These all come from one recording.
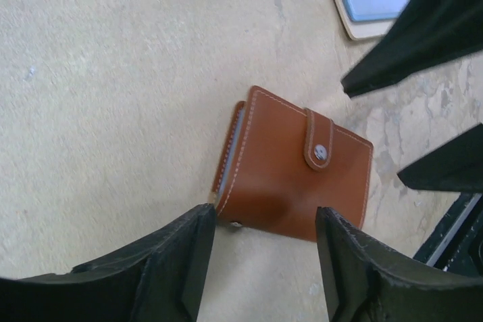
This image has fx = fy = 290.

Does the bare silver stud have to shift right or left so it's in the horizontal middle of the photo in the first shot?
Left.
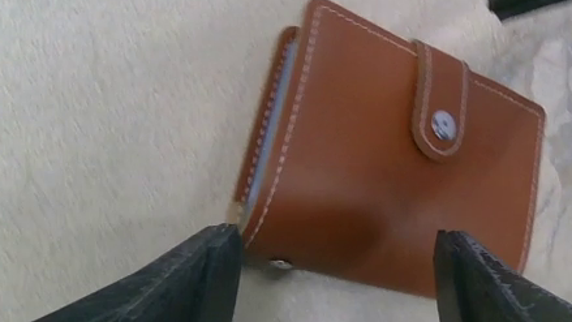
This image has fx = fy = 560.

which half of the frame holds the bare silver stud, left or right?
Right.
